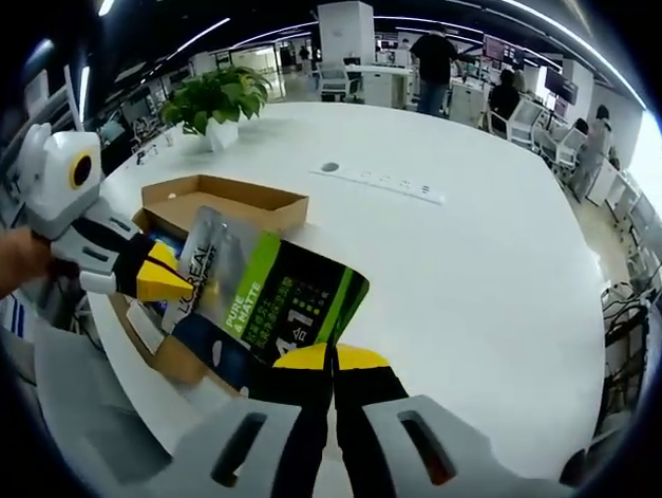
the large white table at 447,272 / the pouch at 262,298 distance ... 253 millimetres
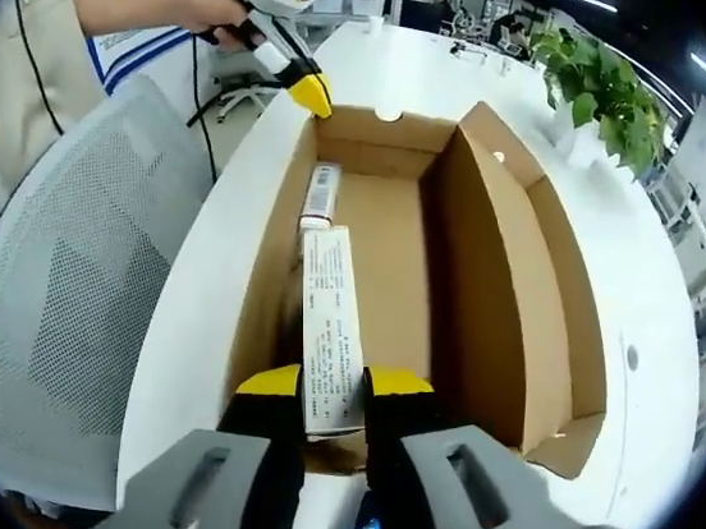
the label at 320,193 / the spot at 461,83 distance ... 601 millimetres
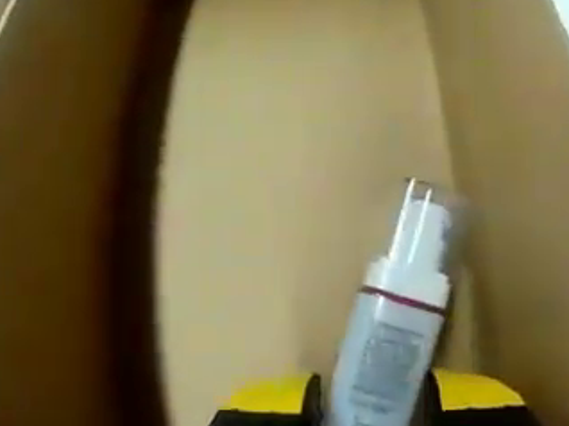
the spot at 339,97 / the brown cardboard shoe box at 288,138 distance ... 29 millimetres
